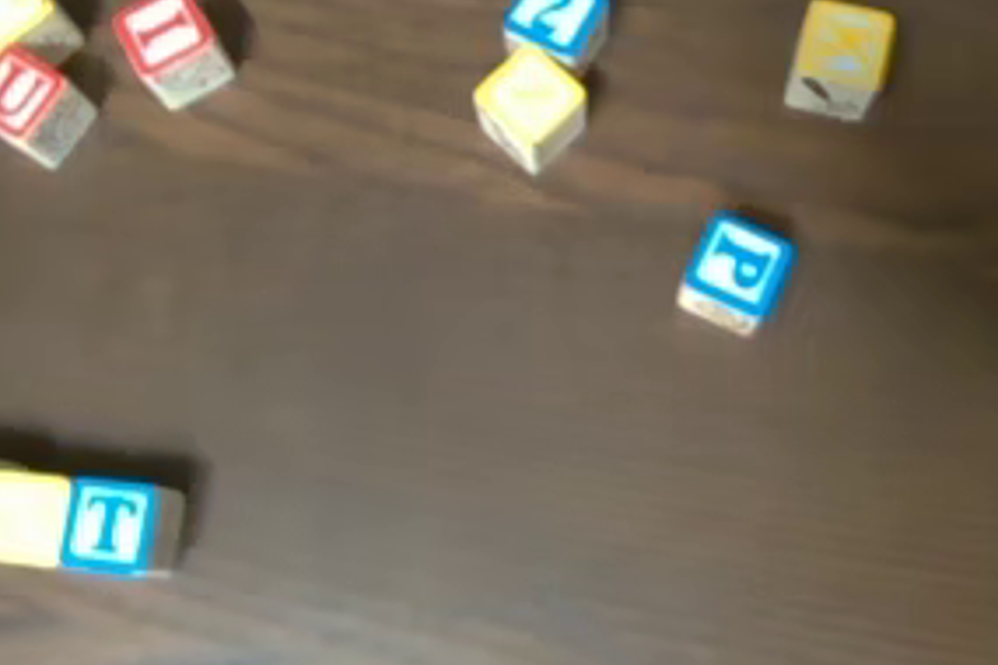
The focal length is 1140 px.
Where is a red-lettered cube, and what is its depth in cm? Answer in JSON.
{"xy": [29, 106], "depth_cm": 41.8}
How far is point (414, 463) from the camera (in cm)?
41.1
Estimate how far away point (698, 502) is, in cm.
40.2
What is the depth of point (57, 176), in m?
0.44
